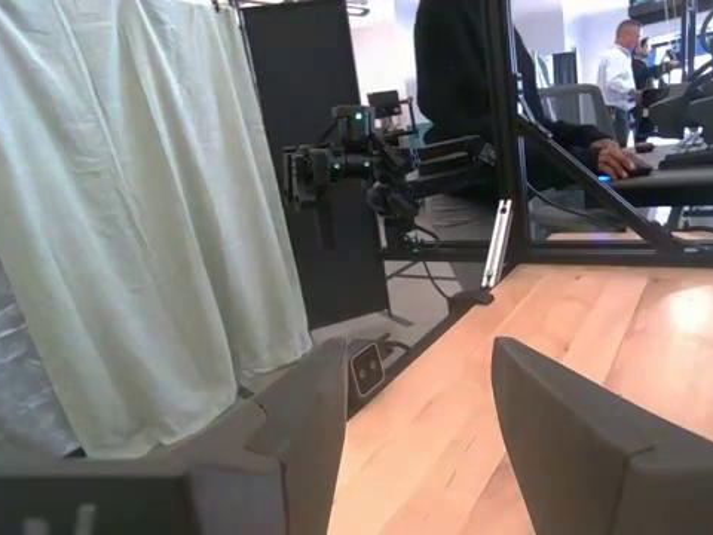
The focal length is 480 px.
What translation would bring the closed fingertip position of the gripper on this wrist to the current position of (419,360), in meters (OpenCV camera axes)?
(0.054, 0.084, 0.423)

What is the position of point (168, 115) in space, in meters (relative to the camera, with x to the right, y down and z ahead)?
(-0.788, -0.642, 2.071)

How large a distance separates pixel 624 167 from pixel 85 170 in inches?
70.14

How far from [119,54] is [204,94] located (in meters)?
0.373

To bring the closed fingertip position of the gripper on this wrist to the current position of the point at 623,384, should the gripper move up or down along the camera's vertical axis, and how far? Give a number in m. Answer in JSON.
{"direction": "down", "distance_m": 0.085}

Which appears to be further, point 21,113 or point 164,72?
point 164,72

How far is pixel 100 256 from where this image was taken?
1.883 meters

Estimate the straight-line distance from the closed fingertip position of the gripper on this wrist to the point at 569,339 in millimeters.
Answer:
462

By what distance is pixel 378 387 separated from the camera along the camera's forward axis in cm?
47.8

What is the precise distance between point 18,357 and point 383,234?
1.507 m

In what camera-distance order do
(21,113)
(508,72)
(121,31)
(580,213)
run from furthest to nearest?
(121,31) → (21,113) → (580,213) → (508,72)

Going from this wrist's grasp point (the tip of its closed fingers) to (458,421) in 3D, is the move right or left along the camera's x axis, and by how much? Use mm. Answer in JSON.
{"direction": "right", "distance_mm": 72}

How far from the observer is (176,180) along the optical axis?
2091 millimetres

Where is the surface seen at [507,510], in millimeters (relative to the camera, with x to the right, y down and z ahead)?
(100, 160, 310)

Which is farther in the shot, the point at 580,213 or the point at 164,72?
the point at 164,72

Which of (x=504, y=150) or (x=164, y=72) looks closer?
(x=504, y=150)

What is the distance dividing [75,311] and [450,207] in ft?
4.950

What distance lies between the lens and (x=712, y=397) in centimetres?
37.4

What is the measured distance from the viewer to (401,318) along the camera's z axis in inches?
119.46

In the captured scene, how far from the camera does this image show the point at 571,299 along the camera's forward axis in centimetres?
60.9

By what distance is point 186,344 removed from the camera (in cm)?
221.0

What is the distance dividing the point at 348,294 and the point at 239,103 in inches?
49.35

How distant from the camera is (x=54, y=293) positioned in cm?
176.1

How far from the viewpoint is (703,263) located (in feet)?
2.054

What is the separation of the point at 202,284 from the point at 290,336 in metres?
0.652

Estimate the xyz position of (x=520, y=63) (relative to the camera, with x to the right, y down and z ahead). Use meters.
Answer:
(0.257, -0.319, 0.738)

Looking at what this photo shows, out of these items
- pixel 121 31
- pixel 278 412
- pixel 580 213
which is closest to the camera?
pixel 278 412
